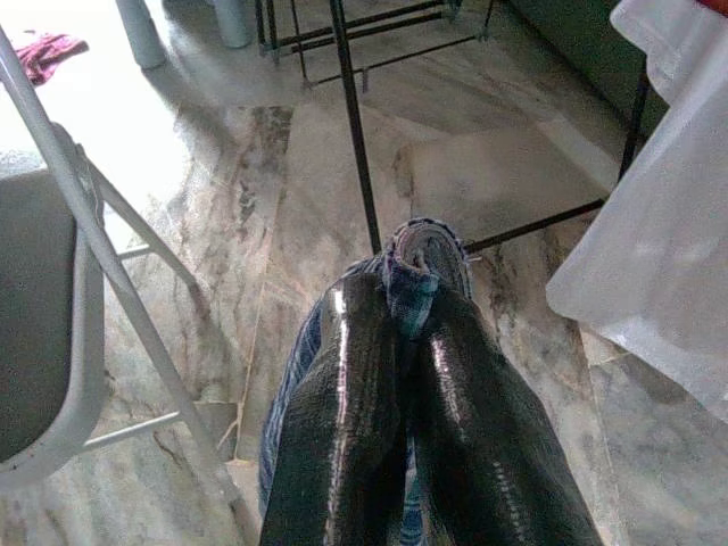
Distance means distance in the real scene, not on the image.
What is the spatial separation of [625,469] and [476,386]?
2.592 ft

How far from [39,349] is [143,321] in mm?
129

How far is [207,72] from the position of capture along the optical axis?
119.6 centimetres

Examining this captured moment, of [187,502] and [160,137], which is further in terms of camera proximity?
[160,137]

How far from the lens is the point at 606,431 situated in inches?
28.73

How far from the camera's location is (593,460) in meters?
0.71

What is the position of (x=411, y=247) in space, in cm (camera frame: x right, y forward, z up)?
(0.8, 8.8, 0.5)

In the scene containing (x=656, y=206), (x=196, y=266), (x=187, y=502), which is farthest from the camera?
(x=196, y=266)

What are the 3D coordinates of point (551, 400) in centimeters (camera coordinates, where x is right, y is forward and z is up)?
(29.5, 75.4, -20.9)

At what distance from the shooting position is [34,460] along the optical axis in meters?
0.36

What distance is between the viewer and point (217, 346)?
0.81 m

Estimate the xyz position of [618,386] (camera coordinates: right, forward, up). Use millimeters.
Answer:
(411, 767, -188)

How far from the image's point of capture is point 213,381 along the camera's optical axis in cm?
78.2

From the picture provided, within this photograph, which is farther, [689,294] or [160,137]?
[160,137]

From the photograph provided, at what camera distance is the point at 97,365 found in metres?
0.42

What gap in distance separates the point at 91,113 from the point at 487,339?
4.301 ft

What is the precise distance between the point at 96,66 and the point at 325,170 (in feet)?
2.35

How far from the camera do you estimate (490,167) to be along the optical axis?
1.01 m

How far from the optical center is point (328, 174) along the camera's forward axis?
1.01 meters

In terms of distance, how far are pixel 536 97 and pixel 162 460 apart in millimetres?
1101

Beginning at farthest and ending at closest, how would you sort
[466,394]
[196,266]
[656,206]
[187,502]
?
[196,266], [187,502], [656,206], [466,394]

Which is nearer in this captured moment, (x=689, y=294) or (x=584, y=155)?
(x=689, y=294)

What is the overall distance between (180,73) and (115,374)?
797 mm
